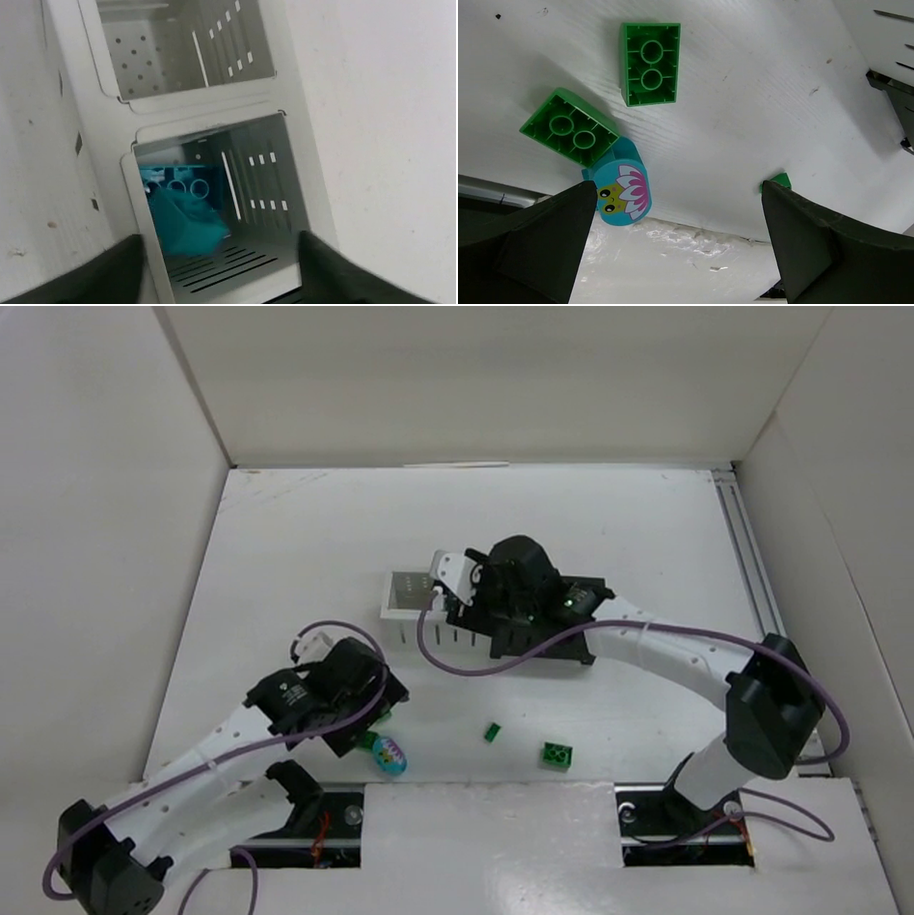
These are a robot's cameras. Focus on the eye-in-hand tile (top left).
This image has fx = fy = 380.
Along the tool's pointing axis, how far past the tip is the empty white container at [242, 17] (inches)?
4.4 inches along the approach axis.
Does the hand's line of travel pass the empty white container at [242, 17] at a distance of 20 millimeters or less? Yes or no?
no
